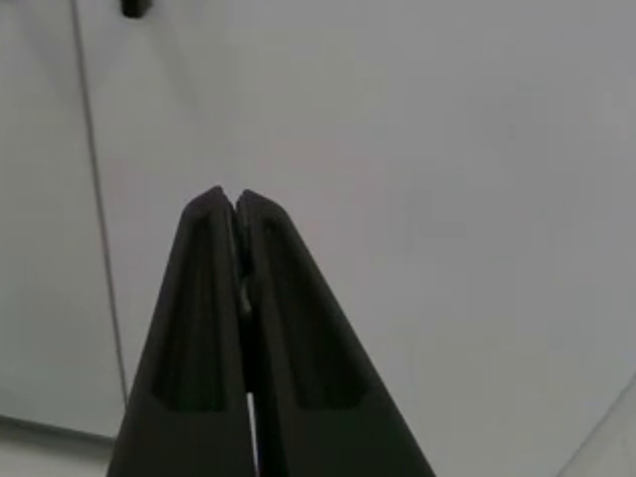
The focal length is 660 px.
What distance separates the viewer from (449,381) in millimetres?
515

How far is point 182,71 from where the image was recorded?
357 millimetres

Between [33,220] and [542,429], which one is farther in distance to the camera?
[542,429]

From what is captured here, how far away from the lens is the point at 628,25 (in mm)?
334

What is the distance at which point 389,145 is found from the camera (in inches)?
15.05

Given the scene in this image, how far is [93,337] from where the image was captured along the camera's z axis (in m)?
0.522

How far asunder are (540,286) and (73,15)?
1.077ft

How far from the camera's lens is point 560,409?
0.528m

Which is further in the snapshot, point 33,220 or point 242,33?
point 33,220

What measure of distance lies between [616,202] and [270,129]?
197mm

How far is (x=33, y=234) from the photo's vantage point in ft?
1.478

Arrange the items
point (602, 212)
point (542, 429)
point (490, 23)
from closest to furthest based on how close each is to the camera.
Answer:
1. point (490, 23)
2. point (602, 212)
3. point (542, 429)

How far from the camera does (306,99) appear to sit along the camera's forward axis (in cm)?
36.5

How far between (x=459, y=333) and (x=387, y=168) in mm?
149

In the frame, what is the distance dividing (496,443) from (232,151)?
337 mm

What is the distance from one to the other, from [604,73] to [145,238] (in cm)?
28.5

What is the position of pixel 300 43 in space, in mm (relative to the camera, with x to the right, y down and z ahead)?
(-9, -101, 343)

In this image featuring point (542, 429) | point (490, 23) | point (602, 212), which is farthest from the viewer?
point (542, 429)

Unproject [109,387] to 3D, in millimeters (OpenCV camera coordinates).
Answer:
(-186, 135, 568)

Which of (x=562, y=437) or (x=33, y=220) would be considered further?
(x=562, y=437)

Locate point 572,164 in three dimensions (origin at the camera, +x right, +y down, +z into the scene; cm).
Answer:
(13.5, -4.1, 38.6)

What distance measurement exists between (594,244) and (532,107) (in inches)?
4.16

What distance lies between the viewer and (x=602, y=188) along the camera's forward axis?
395mm
